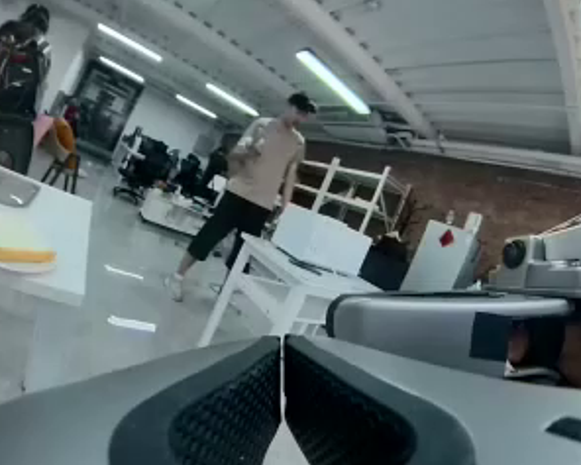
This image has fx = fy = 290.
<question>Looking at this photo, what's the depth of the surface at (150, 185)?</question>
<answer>495.2 centimeters</answer>
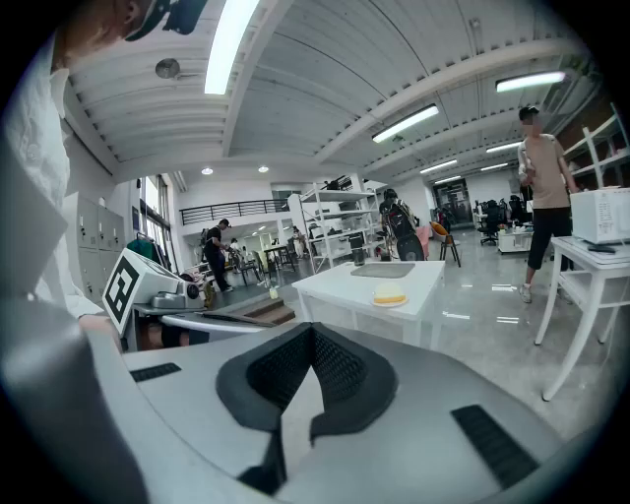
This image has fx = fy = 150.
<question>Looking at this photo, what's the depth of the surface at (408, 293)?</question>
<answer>51.5 centimeters</answer>
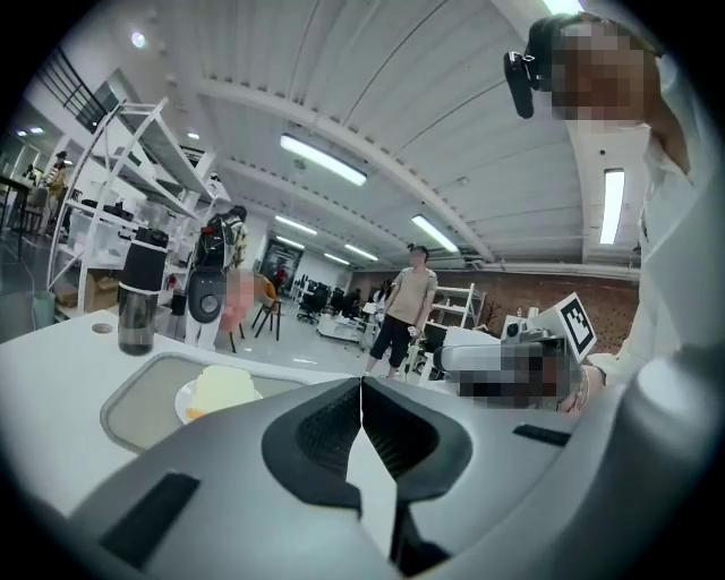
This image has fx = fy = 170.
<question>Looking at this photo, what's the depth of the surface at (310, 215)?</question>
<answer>453.3 centimeters</answer>
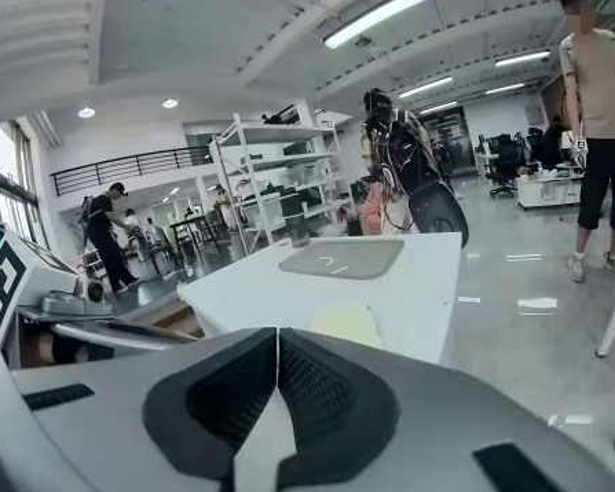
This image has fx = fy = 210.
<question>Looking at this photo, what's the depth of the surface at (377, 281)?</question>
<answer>47.4 centimeters</answer>
